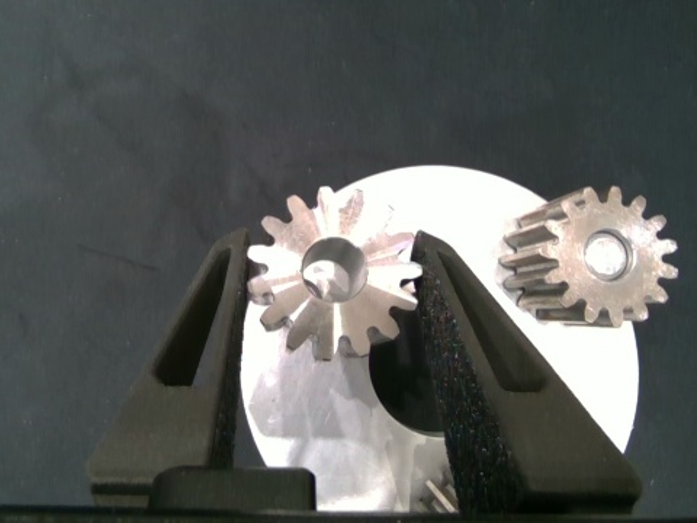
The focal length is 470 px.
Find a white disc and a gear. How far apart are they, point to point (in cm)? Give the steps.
White disc: at (327, 430), depth ≈ 15.7 cm
Gear: at (588, 266), depth ≈ 13.9 cm
Gap in the image plane ≈ 9.4 cm
Depth gap = 15.7 − 13.9 = 1.8 cm
Straight-line distance = √(gap in the image plane² + depth gap²) = √(9.4² + 1.8²) = 9.6 cm
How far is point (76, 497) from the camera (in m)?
0.160
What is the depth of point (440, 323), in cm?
10.0
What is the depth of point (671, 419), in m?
0.170
